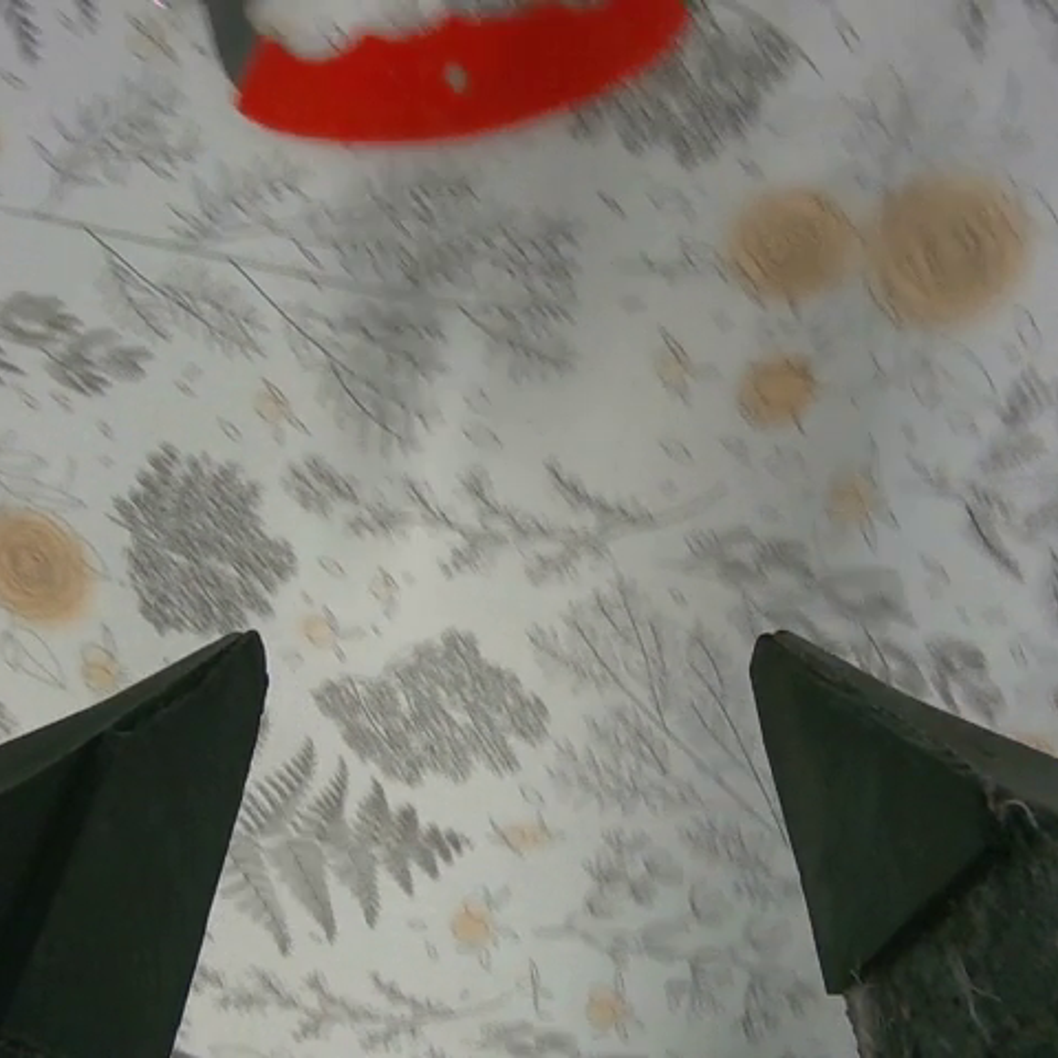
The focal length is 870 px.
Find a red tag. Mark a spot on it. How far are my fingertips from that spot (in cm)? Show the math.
Where the fingertips would meet: pixel (510, 646), depth: about 14.9 cm
Red tag: pixel (494, 71), depth: about 22.0 cm
Ahead = object depth - fingertip depth = 22.0 - 14.9 = 7.1 cm
Right of the fingertips: about -0.4 cm
Down from the fingertips: about -13.8 cm
Total distance = sqrt(ahead^2 + right^2 + down^2) = sqrt(7.1^2 + (-0.4)^2 + (-13.8)^2) = 15.5 cm
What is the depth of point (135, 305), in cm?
25.0
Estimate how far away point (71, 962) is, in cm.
8.4
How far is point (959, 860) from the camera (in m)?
0.08
